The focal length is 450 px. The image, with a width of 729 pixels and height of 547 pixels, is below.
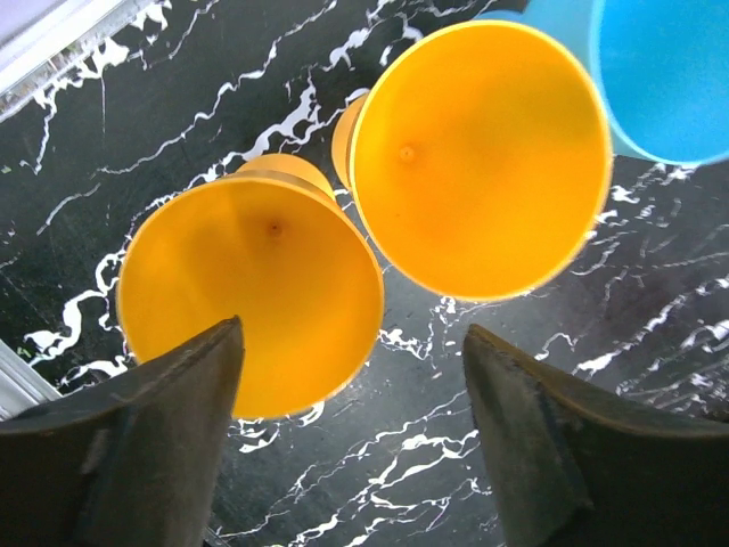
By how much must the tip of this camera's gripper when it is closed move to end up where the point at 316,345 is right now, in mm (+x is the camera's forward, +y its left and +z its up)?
(31, 14, -9)

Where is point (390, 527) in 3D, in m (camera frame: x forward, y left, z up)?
(0.391, -0.030, -0.221)

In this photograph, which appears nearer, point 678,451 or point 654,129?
point 678,451

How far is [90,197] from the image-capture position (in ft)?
0.925

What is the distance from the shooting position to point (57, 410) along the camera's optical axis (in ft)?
0.245

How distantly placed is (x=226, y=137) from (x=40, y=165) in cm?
11.6

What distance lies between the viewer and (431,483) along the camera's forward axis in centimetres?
38.1

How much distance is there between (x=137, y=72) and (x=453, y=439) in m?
0.349

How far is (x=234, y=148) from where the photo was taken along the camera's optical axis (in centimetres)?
28.2

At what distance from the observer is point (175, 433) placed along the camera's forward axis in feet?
0.310

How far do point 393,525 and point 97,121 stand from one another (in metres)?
0.388

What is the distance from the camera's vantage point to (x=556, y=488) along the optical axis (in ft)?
0.254

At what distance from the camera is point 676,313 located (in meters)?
0.354

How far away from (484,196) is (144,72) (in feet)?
0.705

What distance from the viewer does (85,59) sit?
0.259 metres

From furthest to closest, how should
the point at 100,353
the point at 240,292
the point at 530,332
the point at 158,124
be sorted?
the point at 530,332 > the point at 100,353 > the point at 158,124 > the point at 240,292

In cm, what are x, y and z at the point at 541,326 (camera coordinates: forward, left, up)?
(34.5, -14.4, -3.9)

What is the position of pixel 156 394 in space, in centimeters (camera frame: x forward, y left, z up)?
(8.5, 3.8, -2.3)

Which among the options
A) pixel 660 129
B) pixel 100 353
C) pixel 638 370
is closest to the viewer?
pixel 660 129

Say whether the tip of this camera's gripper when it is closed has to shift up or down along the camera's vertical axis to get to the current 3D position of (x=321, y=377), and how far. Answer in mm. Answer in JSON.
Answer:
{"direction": "down", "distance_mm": 19}

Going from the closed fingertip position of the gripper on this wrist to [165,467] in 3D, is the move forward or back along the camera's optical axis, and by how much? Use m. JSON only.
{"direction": "back", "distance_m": 0.060}

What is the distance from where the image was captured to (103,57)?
25.9cm

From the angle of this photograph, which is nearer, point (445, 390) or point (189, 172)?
point (189, 172)

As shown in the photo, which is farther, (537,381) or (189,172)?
(189,172)

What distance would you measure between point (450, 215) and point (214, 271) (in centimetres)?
10.5

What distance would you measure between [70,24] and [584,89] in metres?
0.276

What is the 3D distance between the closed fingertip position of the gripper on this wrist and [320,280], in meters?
0.057
